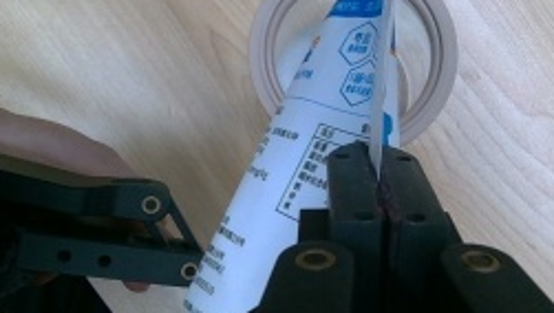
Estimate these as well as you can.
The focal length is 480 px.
Q1. So how far away from us is the spot at pixel column 312, row 285 in this picture in cm? Number only.
A1. 6.7

Q2. Out of the spot at pixel column 409, row 16 and the spot at pixel column 100, row 62, which is closer in?
A2. spot at pixel column 409, row 16

Q3. the depth at the spot at pixel column 517, row 278 in cm? Number only.
A3. 6.6

Q4. At what distance from the camera does the spot at pixel column 521, row 219 appear in cm? Number only.
A4. 26.1

Q5. Range to the spot at pixel column 168, row 170 in cm? Number only.
A5. 27.8

Q6. depth of the spot at pixel column 502, row 245
(Unit: cm) Number only.
A6. 26.2

